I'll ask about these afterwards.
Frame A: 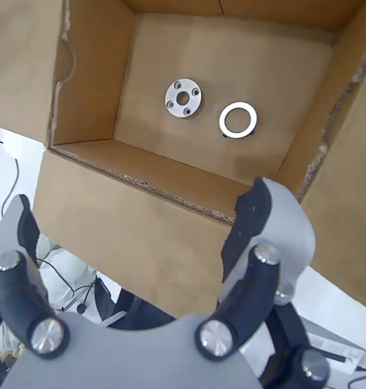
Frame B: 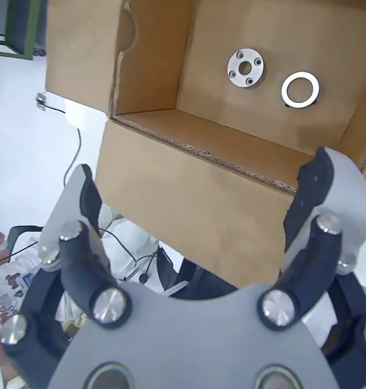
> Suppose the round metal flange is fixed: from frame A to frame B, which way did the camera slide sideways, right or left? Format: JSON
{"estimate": "left"}
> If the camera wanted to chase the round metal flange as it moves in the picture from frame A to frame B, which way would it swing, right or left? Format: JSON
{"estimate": "right"}
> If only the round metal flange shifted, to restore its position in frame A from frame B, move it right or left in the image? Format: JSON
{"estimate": "left"}
